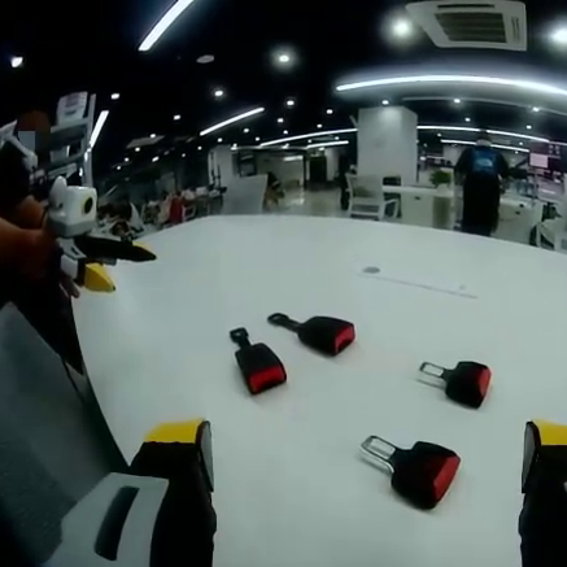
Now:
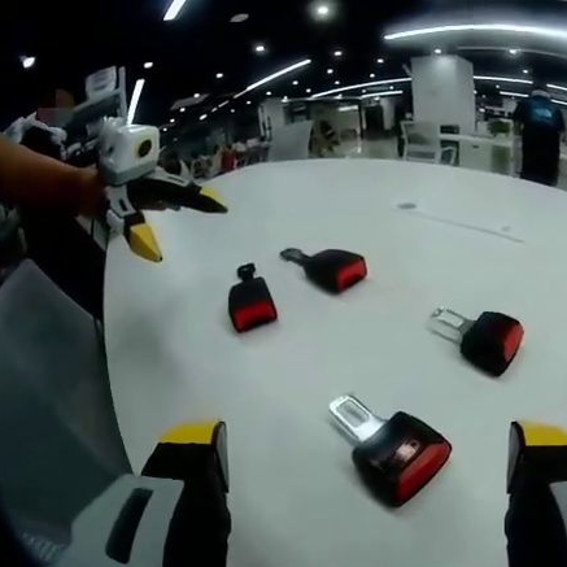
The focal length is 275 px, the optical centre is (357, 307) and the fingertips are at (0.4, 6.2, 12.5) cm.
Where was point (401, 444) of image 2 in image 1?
[427, 462]
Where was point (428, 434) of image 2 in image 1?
[445, 452]
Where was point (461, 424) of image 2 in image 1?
[459, 446]
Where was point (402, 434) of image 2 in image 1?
[425, 455]
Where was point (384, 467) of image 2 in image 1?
[417, 480]
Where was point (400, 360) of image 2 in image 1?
[401, 405]
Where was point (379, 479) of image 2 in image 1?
[414, 490]
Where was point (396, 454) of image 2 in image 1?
[425, 469]
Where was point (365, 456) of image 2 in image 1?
[403, 475]
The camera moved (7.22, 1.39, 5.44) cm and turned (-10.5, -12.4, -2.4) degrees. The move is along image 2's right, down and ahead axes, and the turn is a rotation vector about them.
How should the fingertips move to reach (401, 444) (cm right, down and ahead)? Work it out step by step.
In image 1: (427, 462)
Lens distortion: too large to triangulate
Depth by eye ≈ 15.3 cm
Right of the camera ≈ 2.7 cm
Down from the camera ≈ 8.4 cm
Offset = (right, down, depth) − fingertips = (2.7, 8.4, 15.3) − (0.4, 6.2, 12.5) = (2.3, 2.2, 2.8) cm
Is that point where the fingertips would close? no
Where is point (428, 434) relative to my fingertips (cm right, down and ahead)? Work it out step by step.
In image 1: (445, 452)
Lens distortion: too large to triangulate
Depth by eye ≈ 15.7 cm
Right of the camera ≈ 4.5 cm
Down from the camera ≈ 8.0 cm
Offset = (right, down, depth) − fingertips = (4.5, 8.0, 15.7) − (0.4, 6.2, 12.5) = (4.1, 1.8, 3.2) cm
Is that point where the fingertips would close? no
